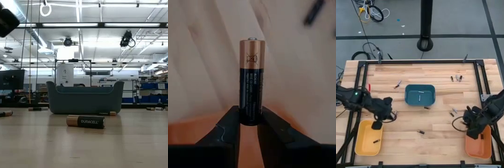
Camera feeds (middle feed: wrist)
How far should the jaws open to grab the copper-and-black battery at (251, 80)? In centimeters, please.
1.3 centimeters
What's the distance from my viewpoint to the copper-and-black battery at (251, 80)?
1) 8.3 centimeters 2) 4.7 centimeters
1) 8.3 centimeters
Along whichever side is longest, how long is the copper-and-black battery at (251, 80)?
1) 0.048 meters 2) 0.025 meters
1) 0.048 meters
